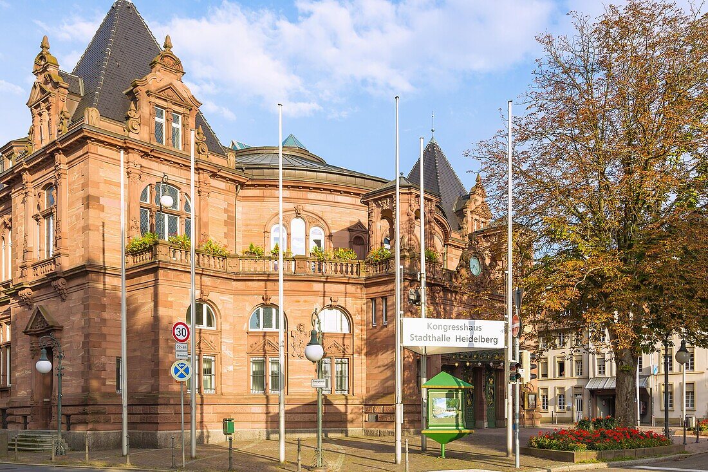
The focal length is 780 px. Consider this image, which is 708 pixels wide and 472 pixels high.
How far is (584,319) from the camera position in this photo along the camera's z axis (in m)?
29.0

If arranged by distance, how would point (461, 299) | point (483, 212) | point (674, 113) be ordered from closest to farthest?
point (674, 113) → point (483, 212) → point (461, 299)

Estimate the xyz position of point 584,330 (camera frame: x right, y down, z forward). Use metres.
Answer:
(9.13, 3.75, 30.84)

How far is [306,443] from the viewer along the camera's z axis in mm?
32656

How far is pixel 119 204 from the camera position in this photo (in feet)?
123

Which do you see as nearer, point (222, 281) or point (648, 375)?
point (222, 281)

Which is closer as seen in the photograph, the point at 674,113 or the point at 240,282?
the point at 674,113

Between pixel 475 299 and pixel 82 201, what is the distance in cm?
1896

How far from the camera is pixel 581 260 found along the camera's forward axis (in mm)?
27875

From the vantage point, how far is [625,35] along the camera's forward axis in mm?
29938

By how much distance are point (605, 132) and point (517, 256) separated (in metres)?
5.99

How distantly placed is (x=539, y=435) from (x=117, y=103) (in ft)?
85.5

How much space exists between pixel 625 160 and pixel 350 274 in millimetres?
14938

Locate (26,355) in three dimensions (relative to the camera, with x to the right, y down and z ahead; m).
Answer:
(-17.13, 6.26, 40.69)

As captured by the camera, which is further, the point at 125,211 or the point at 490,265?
the point at 490,265

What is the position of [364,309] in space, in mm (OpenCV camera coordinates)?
(529, 3654, 38719)

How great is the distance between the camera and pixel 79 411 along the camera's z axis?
3522 centimetres

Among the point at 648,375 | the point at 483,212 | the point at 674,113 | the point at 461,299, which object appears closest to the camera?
the point at 674,113

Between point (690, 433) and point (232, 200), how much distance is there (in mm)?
28387

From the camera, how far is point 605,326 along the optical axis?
2969 cm

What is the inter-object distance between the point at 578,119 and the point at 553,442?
11846 millimetres

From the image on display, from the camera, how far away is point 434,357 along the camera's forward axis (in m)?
38.4

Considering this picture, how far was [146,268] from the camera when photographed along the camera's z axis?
1385 inches
